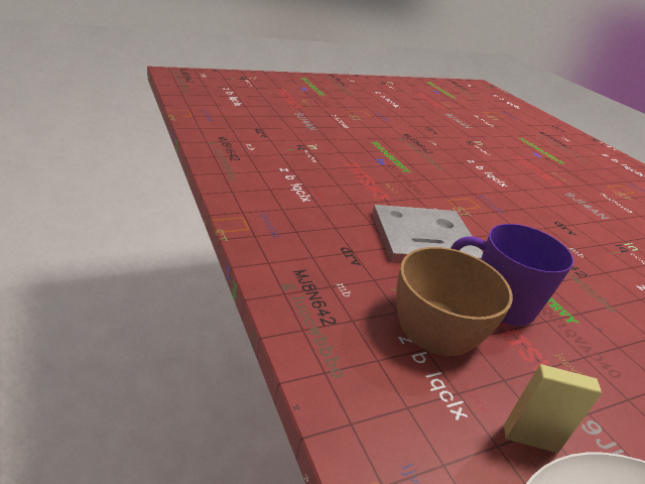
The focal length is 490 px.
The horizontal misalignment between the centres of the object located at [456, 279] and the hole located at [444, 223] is 19.3 cm.
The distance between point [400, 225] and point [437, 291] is 12.9 cm.
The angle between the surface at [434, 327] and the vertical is 8°.
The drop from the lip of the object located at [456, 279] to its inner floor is 6.0 cm.
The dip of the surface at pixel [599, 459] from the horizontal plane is 54°.
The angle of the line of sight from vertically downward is 56°.
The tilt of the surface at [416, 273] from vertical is 11°.
